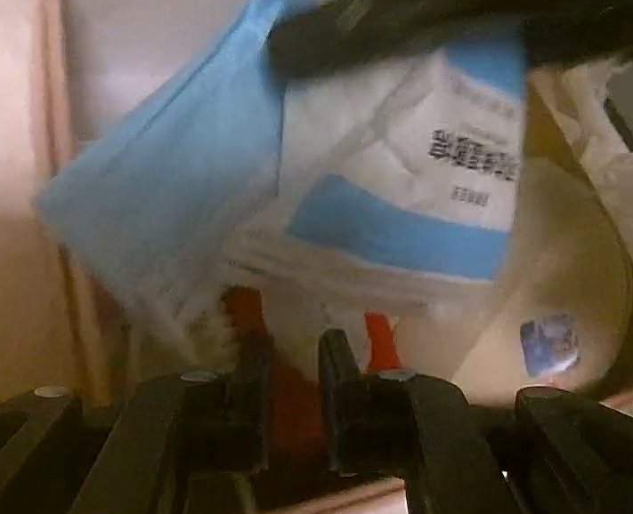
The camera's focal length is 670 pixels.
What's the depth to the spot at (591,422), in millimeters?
88 millimeters
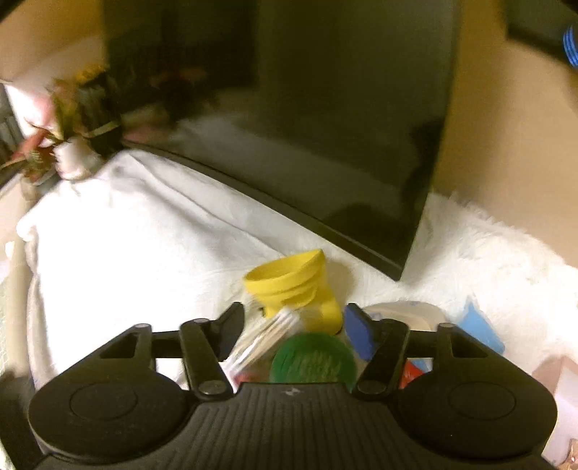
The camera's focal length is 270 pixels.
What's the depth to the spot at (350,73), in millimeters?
157 millimeters
